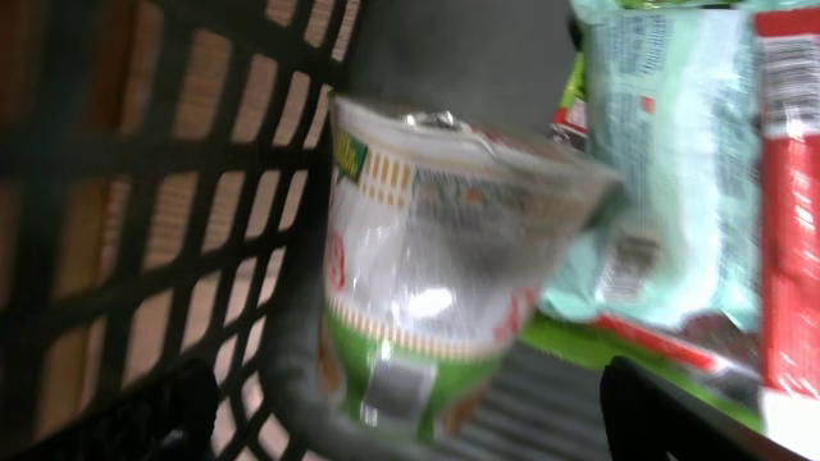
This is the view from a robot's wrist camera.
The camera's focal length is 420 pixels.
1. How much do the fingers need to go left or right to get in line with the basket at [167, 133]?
left: 5 cm
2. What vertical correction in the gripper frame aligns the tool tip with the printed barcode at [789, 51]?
up: 7 cm
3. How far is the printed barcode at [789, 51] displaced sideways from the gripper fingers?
right: 12 cm
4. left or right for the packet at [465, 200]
right
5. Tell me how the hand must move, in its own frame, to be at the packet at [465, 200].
right: 1 cm / up: 3 cm / forward: 2 cm
